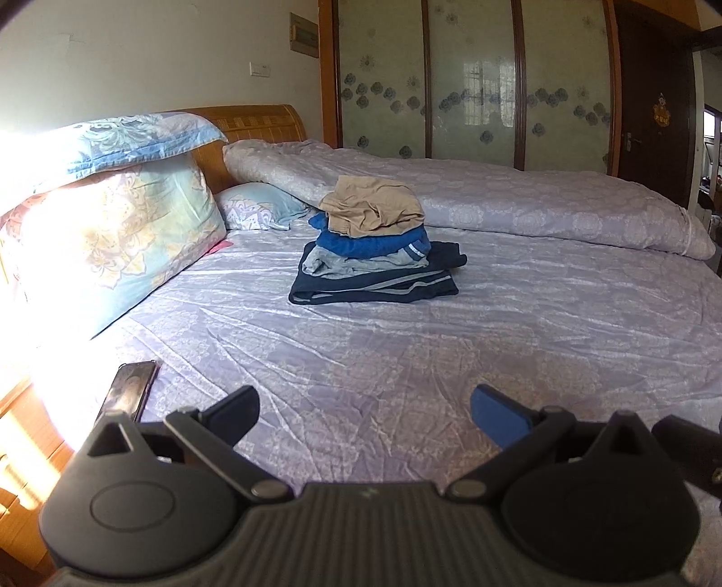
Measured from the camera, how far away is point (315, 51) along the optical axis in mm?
1852

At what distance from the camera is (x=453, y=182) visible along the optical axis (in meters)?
1.178

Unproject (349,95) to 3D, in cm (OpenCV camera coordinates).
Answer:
(-14.4, -157.5, 208.9)

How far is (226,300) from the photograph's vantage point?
64.3 centimetres

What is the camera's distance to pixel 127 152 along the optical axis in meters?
0.558

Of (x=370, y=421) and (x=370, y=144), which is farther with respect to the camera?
(x=370, y=144)

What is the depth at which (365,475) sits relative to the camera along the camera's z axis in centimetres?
30.7

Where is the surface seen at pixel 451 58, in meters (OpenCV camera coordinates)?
(0.555, -1.711, 1.752)

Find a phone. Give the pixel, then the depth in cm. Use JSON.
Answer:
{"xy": [128, 390], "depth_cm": 38.9}

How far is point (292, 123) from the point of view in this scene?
5.608 ft

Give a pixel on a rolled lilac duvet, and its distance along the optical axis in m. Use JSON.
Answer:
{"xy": [496, 199], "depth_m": 0.969}

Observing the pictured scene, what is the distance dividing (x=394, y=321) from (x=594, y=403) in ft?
1.117

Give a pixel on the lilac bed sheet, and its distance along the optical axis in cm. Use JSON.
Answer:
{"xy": [405, 361], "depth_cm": 47.0}

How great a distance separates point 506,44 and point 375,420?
2.407 metres

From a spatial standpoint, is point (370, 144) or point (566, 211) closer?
point (566, 211)

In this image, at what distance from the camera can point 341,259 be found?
0.635m

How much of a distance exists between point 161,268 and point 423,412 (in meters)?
0.680

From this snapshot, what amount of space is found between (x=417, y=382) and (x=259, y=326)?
11.42 inches

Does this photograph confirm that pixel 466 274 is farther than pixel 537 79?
No

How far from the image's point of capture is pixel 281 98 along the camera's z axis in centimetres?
169.1
